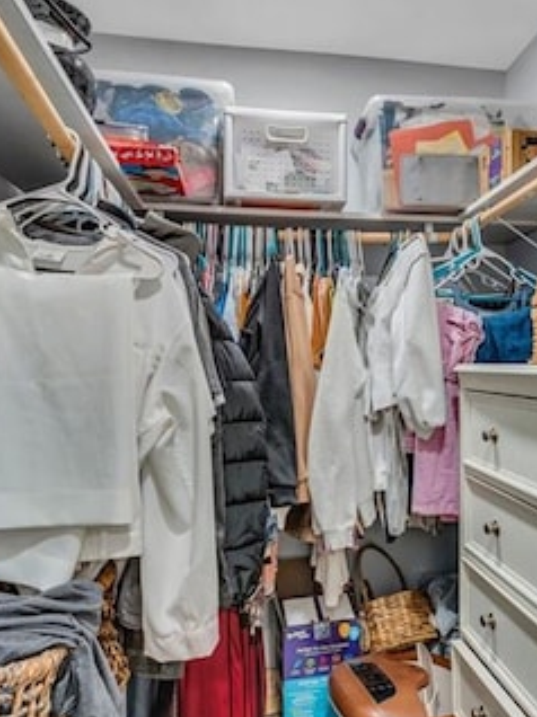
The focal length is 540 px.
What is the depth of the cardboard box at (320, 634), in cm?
178.5
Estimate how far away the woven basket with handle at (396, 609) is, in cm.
183.5
